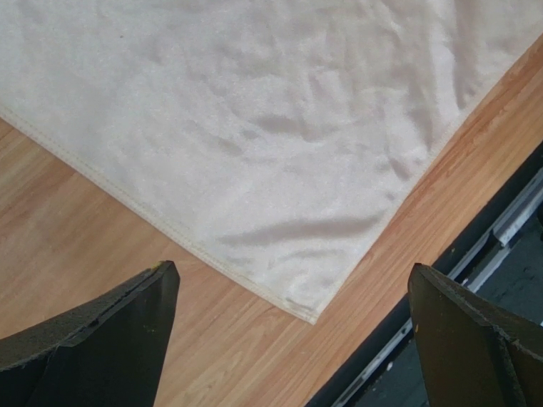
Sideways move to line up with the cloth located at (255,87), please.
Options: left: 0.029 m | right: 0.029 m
left: 0.029 m
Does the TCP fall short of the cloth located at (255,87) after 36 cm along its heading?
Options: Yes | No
No
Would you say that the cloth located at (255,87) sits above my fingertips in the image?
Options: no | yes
yes
